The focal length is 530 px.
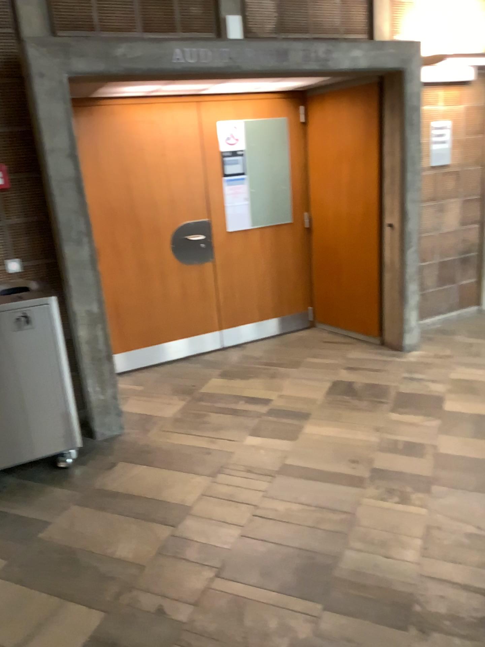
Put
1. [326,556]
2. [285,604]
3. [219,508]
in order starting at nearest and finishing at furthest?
[285,604] < [326,556] < [219,508]

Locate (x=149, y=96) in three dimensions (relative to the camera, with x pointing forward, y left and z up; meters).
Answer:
(3.93, 0.68, 1.63)

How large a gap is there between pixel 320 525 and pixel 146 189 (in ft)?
9.25

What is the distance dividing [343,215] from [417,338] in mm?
1197

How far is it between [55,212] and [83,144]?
3.50 feet

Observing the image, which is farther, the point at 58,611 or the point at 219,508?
the point at 219,508

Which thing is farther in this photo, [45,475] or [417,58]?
[417,58]

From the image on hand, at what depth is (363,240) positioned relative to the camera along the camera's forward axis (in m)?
4.31

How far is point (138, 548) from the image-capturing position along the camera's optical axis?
231 centimetres

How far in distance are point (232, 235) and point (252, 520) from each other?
267cm

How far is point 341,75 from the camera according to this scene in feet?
11.9

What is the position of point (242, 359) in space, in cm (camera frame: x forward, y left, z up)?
(445, -1, -35)

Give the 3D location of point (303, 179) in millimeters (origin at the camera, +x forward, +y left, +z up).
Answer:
(4727, -548, 1214)

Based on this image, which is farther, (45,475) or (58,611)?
(45,475)

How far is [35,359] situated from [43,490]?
70 centimetres

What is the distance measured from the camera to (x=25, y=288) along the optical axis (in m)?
3.24

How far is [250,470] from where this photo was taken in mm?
2838

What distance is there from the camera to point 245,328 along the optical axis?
4824 mm

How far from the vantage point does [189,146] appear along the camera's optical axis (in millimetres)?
4203

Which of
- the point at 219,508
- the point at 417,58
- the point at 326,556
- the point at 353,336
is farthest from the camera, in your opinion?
the point at 353,336

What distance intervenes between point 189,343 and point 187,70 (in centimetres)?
225

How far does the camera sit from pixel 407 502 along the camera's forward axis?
2.46 m

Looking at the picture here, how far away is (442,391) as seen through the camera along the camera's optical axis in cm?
351
